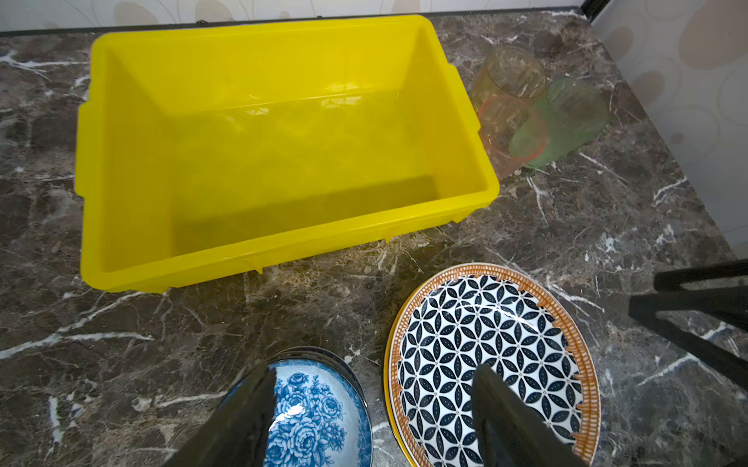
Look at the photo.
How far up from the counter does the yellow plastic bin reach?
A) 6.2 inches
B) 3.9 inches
B) 3.9 inches
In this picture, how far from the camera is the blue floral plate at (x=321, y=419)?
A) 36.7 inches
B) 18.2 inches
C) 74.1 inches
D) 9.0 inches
D) 9.0 inches
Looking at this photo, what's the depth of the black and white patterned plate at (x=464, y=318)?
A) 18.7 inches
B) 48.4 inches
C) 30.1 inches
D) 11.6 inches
D) 11.6 inches
